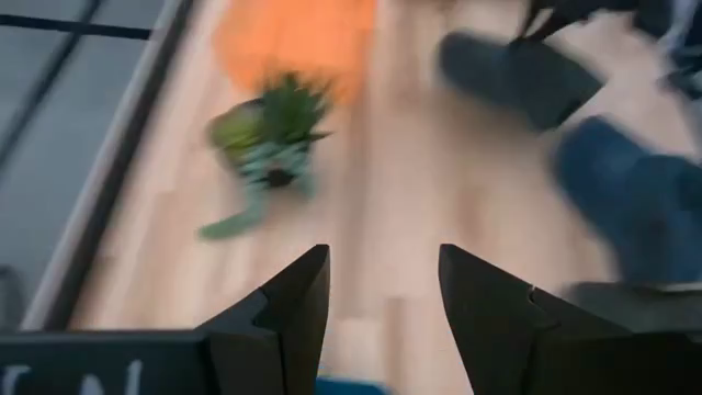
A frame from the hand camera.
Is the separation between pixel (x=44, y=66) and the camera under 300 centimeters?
Yes
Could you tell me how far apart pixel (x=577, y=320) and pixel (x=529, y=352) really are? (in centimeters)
1.0 centimeters
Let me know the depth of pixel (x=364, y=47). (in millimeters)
520 millimeters
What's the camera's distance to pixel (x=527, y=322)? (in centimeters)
6.1 centimeters
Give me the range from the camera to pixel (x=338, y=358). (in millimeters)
339 millimeters
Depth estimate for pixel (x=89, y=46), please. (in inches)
67.1 inches
